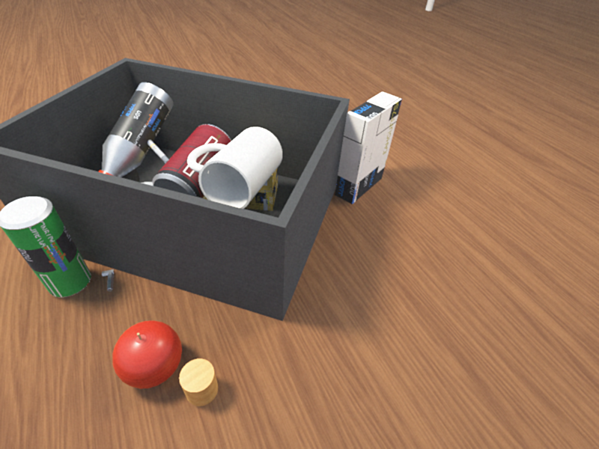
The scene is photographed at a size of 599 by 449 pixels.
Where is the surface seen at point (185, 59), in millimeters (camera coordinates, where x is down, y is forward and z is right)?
(-491, 1081, -340)

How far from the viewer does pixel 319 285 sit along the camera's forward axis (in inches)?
20.17

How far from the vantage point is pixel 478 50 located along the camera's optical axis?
49.76 inches

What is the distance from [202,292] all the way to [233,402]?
0.482 feet

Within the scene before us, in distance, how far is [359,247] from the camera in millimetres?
568

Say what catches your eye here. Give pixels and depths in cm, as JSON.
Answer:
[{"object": "cylinder", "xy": [198, 382], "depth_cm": 37.1}, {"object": "bottle", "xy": [135, 130], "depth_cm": 52.2}, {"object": "mug", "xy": [246, 158], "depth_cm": 43.4}, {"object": "can", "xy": [46, 245], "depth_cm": 41.5}]

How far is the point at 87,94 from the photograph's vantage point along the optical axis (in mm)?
564

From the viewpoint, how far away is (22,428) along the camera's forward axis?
0.368m

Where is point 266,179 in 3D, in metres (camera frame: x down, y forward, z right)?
(-0.059, 0.471, -0.043)

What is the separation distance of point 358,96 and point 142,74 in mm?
540

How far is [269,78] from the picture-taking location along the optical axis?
1.013 m

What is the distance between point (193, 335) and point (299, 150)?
352 mm

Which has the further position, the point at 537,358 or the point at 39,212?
the point at 537,358

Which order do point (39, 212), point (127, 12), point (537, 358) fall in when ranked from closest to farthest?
point (39, 212)
point (537, 358)
point (127, 12)

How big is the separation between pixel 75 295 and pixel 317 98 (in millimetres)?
442

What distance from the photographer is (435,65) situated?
44.98 inches

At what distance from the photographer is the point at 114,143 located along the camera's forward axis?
511mm

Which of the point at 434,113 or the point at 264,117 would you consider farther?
the point at 434,113
